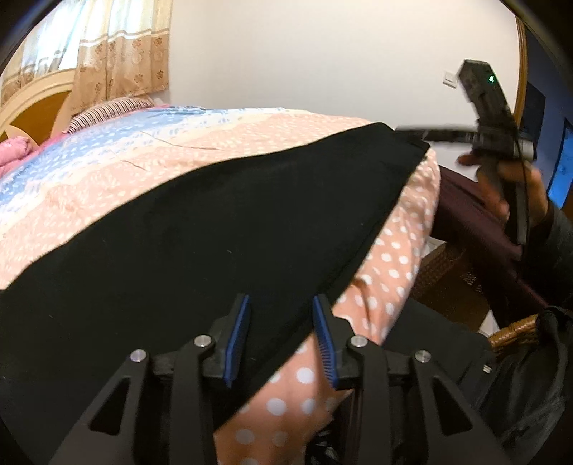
Question: How far is the bed sheet at column 390, row 265 from me, looking through this camera? (Unit: inches)
Answer: 7.0

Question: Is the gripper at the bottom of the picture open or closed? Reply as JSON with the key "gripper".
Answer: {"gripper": "open"}

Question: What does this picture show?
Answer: A dark garment is spread out on a bed with a patterned sheet, while a person on the right holds a black gripper-like device near its far end.

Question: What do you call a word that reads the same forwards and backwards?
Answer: A palindrome

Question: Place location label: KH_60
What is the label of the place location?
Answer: KH_60

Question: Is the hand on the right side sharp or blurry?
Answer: Blurry, from motion

